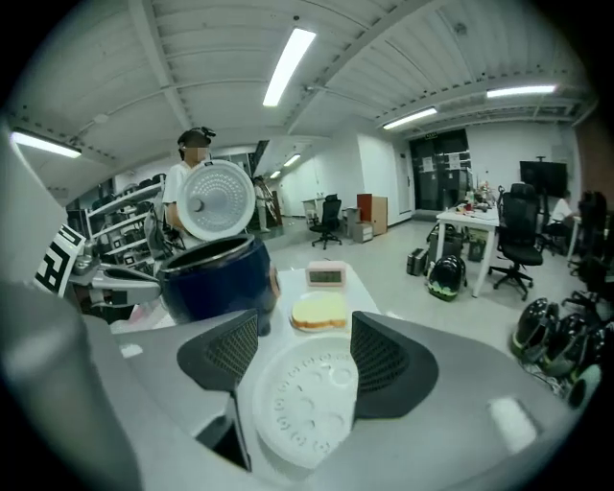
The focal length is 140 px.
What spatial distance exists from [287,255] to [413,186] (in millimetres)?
4590

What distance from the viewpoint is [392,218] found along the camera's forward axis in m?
3.63

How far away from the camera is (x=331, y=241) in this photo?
3.33 metres

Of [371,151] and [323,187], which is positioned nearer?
[371,151]

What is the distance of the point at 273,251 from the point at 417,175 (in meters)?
4.94

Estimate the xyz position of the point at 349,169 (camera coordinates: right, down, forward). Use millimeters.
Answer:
(1088, -1740, 3195)

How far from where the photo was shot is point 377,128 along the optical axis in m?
2.83

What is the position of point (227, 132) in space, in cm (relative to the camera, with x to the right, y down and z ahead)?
(-161.1, -230.2, 243.5)

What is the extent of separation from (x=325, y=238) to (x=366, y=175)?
5.663ft

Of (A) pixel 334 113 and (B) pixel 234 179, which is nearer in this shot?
(B) pixel 234 179

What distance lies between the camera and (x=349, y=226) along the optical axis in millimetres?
3198

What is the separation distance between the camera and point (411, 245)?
2.36 meters

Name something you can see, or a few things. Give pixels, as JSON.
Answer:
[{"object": "tray", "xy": [302, 402]}]

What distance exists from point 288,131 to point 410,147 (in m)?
3.88

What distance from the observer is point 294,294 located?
1.513 ft

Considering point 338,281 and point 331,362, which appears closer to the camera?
point 331,362

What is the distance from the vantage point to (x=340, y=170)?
347.6 centimetres

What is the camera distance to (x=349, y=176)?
3270mm
